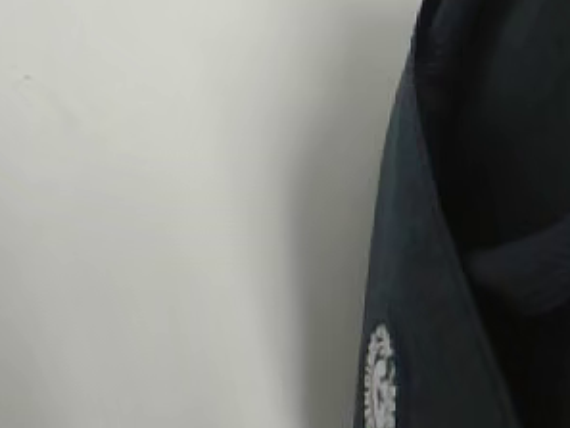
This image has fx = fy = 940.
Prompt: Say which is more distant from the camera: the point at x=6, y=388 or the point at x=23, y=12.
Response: point at x=23, y=12

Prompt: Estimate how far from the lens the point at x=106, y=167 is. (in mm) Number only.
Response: 343

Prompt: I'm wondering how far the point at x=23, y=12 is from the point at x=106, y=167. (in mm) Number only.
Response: 74

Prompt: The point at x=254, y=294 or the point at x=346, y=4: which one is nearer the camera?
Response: point at x=254, y=294

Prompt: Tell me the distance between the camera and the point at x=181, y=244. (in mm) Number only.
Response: 333

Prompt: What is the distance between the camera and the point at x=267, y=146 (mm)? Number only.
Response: 349

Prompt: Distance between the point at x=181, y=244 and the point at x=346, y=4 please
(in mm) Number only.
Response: 120

